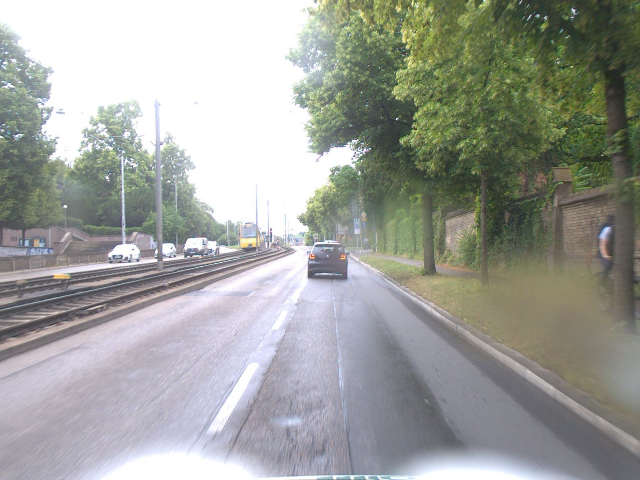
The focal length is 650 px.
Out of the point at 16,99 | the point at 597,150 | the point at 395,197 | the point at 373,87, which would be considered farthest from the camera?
the point at 395,197

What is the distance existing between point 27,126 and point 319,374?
1579 inches

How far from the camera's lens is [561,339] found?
8370 mm

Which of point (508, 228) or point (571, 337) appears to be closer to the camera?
point (571, 337)

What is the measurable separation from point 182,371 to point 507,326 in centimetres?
512

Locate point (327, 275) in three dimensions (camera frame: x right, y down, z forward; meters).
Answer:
(0.29, 1.37, 25.85)

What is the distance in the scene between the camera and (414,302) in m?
15.7

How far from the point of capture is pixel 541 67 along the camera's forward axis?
34.7 ft

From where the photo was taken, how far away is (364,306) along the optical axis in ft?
47.5

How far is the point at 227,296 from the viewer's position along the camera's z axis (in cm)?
1684

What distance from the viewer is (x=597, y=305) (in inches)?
462

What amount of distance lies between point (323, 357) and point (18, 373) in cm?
359

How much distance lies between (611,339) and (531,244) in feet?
45.6

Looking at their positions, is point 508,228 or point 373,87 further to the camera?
point 508,228

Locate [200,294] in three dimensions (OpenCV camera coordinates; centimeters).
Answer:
(-315, 138, 1711)

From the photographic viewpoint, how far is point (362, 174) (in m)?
64.2

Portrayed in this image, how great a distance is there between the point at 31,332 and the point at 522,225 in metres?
16.5

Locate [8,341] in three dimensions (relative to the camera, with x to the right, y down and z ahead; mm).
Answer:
(-4169, 1286, 8749)

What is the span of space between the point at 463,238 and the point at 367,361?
71.4 feet

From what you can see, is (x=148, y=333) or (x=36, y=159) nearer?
(x=148, y=333)

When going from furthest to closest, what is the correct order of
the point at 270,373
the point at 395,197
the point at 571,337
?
the point at 395,197, the point at 571,337, the point at 270,373

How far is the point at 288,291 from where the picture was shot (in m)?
18.4

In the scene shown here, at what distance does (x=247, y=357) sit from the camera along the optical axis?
27.6 feet
